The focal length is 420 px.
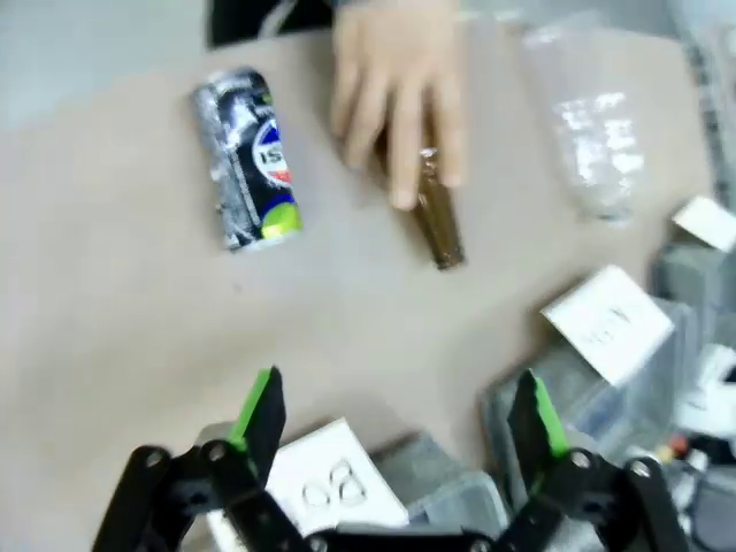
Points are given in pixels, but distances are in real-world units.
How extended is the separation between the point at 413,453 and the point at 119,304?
26.2 centimetres

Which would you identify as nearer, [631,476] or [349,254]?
[631,476]

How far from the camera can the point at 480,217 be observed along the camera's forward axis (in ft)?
1.222

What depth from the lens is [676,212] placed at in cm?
55.3

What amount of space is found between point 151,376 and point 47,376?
83mm

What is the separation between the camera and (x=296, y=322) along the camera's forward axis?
31.1 centimetres

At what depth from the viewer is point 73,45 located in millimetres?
864

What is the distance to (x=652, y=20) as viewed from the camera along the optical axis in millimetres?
1934

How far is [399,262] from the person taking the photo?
0.343m

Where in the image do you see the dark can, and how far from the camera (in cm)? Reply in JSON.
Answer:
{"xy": [244, 161], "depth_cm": 23.9}

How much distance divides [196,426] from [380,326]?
6.60 inches

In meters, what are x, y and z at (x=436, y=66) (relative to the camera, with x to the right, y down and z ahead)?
(0.045, -0.144, 0.251)

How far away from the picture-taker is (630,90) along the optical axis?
47.1cm

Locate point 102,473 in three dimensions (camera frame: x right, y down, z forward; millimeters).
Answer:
(-205, 148, 252)

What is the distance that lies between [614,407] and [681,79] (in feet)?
1.994

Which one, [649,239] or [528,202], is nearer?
[528,202]

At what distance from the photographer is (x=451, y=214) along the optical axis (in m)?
0.315

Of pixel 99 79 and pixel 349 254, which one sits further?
pixel 99 79
